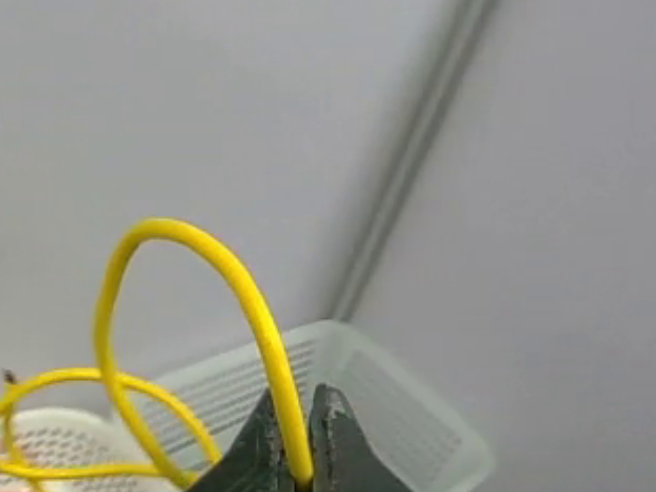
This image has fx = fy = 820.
Relative to the camera, point (448, 444) sits at a depth of 35.5 inches.
distance from point (596, 146) to point (423, 377) is roughly 12.9 inches
The depth of point (221, 287) is 33.0 inches.
Measured point to point, point (221, 287) and point (631, 425) are 16.6 inches apart.
Between point (631, 425) and point (423, 377), the one closer to the camera is point (631, 425).
